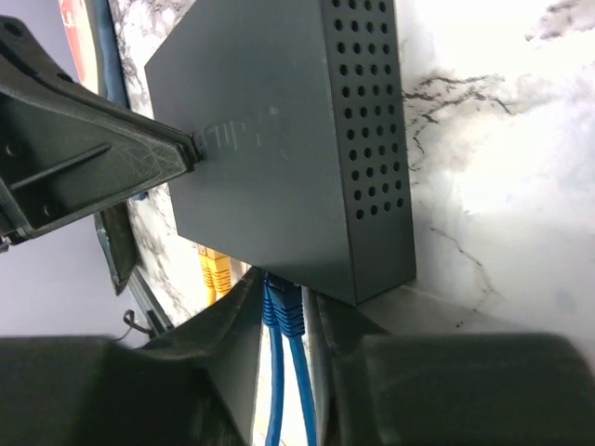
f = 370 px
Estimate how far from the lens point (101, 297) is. approx. 73.0 cm
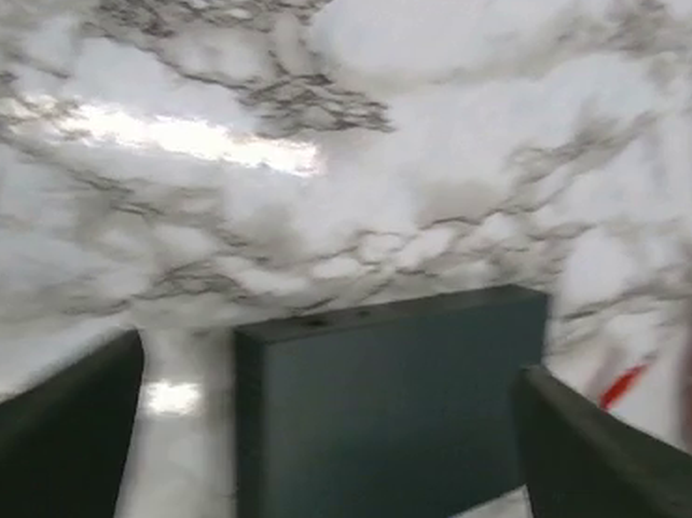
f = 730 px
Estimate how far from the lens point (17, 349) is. approx. 22.4 cm
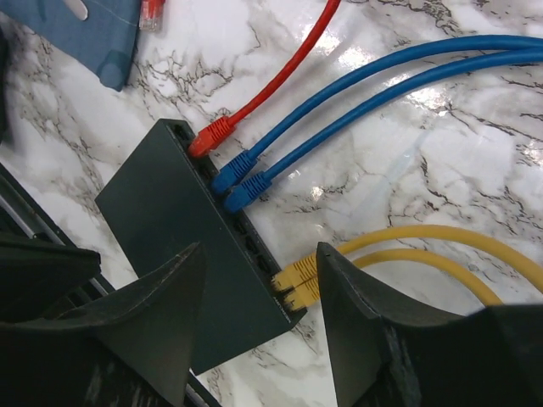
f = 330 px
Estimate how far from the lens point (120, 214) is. approx. 25.2 cm
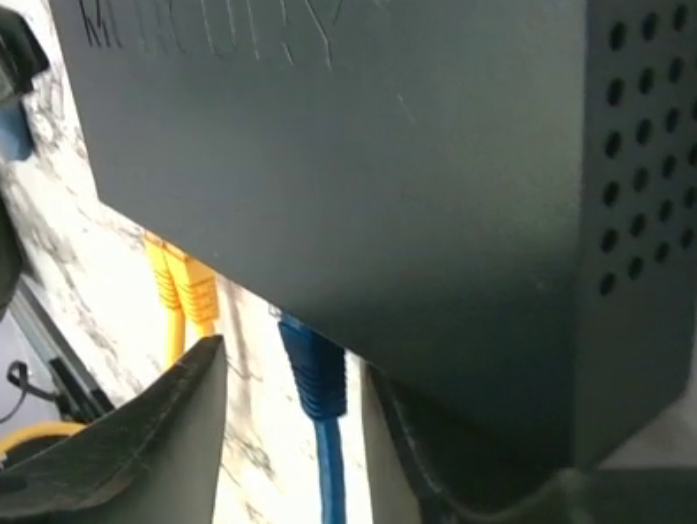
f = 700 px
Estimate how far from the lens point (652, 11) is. approx. 6.4 cm
